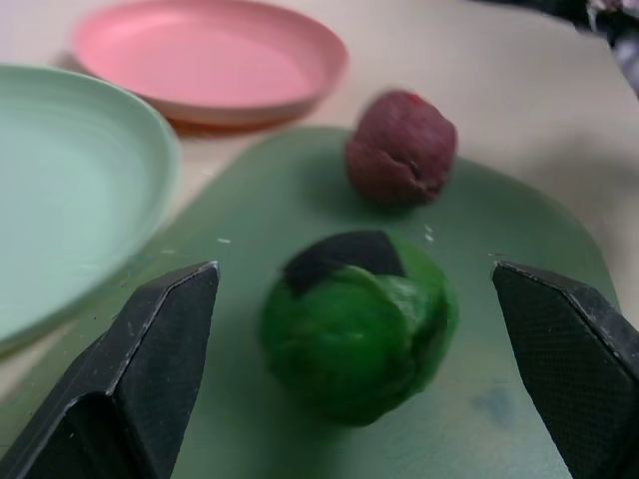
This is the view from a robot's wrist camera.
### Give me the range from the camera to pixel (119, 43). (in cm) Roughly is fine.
Around 29 centimeters.

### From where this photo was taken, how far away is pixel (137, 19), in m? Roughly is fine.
Around 0.31 meters.

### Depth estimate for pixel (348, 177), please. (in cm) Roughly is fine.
Around 20 centimeters.

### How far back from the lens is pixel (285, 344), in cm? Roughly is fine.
Around 11 centimeters.

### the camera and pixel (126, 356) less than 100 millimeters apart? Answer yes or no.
Yes.

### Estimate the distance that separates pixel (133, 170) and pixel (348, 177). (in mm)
Around 109 millimeters.

